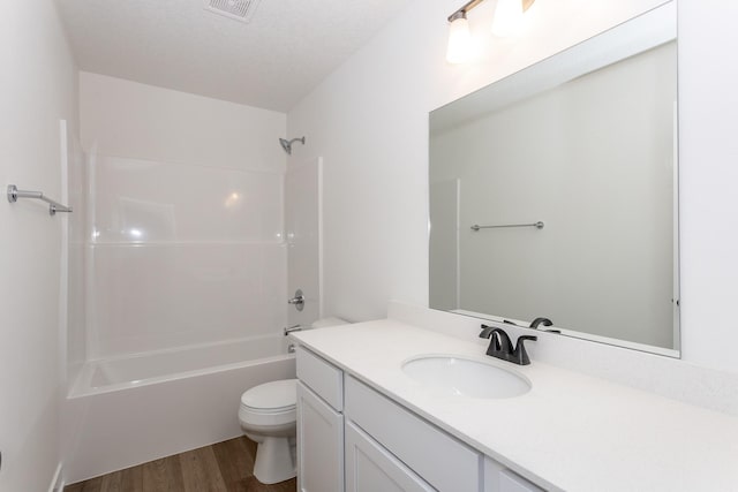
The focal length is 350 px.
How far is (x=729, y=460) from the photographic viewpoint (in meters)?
0.62

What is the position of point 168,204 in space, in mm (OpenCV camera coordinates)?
(-1565, -325, 2768)

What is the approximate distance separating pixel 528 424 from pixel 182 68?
2746mm

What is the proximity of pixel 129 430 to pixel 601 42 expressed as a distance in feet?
8.97

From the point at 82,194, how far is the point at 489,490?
286 centimetres

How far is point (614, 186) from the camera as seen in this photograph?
1.04 m

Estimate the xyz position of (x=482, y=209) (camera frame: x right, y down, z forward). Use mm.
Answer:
(464, -151, 1446)

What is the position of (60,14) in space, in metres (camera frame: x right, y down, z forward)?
(-1.54, -1.16, 1.77)

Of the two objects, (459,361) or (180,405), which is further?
(180,405)

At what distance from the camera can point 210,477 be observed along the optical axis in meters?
1.86

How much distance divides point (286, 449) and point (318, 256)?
126 cm

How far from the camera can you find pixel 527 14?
1240mm

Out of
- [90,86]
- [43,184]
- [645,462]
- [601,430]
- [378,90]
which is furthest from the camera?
[90,86]

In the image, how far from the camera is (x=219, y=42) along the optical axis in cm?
203

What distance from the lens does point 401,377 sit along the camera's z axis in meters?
1.04

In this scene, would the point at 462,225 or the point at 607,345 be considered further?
the point at 462,225

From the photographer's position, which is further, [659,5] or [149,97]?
[149,97]

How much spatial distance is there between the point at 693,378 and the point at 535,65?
1033mm

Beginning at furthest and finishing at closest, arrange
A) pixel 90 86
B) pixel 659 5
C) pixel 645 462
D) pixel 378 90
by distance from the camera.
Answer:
pixel 90 86 > pixel 378 90 > pixel 659 5 > pixel 645 462

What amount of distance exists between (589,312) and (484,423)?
0.57 meters

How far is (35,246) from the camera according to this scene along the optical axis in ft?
4.49

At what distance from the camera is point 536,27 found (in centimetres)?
121

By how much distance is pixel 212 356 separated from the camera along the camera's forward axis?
2.86 metres
